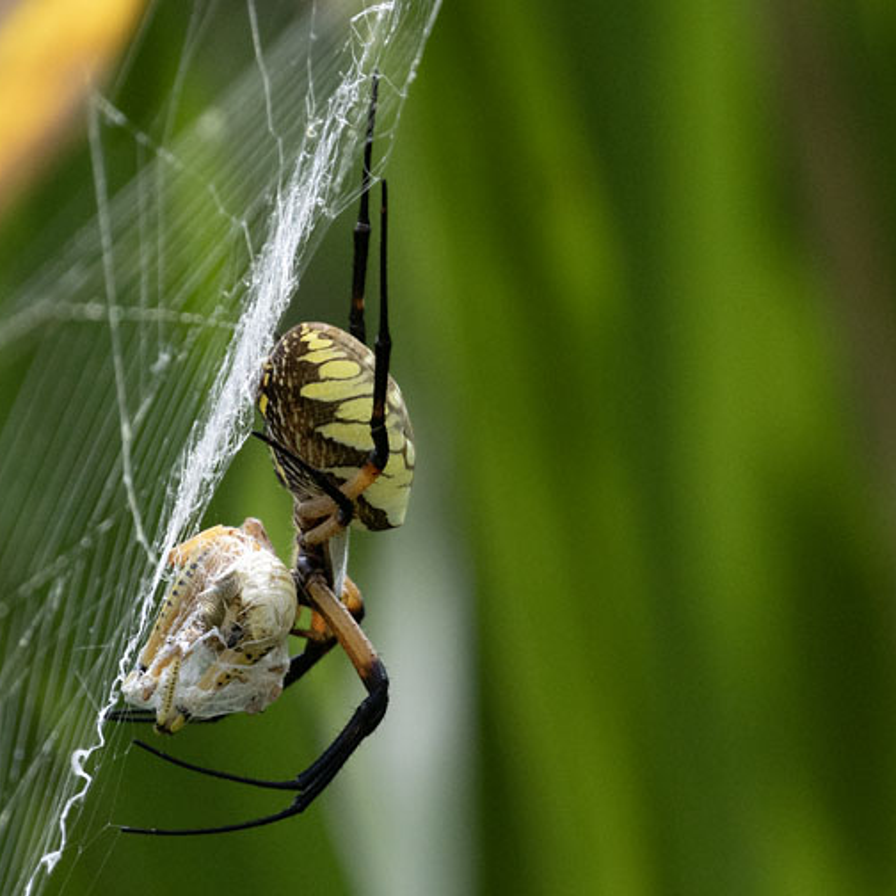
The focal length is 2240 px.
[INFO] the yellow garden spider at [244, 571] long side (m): 0.05
